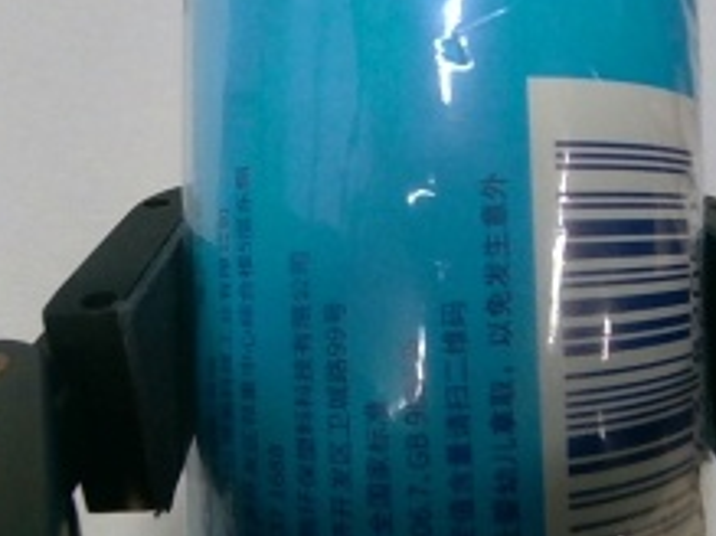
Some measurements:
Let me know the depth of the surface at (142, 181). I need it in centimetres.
Maybe 16.1 cm.

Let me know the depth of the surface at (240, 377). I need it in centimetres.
Maybe 7.1 cm.

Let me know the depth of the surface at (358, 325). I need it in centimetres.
Maybe 6.3 cm.

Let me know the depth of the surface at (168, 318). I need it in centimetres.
Maybe 8.2 cm.

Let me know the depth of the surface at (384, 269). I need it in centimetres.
Maybe 6.3 cm.

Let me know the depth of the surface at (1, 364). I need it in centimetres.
Maybe 7.3 cm.

